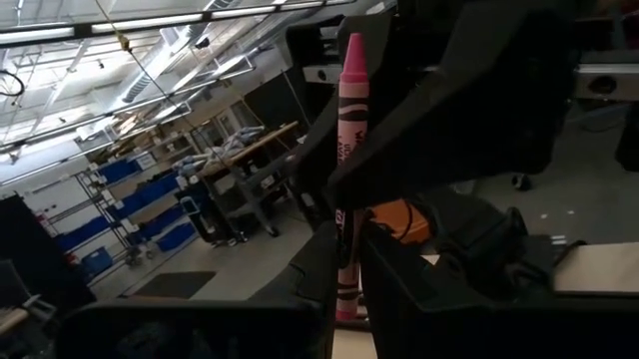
Operator: depth from camera for the spot at pixel (53, 275)
A rough figure will do.
Robot: About 4.0 m.
Operator: depth from camera for the spot at pixel (174, 237)
A rough figure will do.
Robot: About 4.8 m.
Operator: depth from camera for the spot at pixel (273, 207)
A rough figure will do.
Robot: About 4.4 m.
Operator: depth from camera for the spot at pixel (92, 221)
A rough figure will do.
Robot: About 4.7 m.
Operator: depth from camera for the spot at pixel (267, 181)
A rough figure will do.
Robot: About 4.0 m.
Operator: depth from camera for the spot at pixel (278, 260)
A rough figure will do.
Robot: About 3.0 m.
Operator: Camera-to-spot at pixel (104, 199) range? A rough figure will do.
Robot: Close to 4.7 m.
Operator: Calculate the distance from the spot at pixel (104, 199) to the spot at pixel (92, 221). A rough figure will do.
Robot: I get 0.3 m.
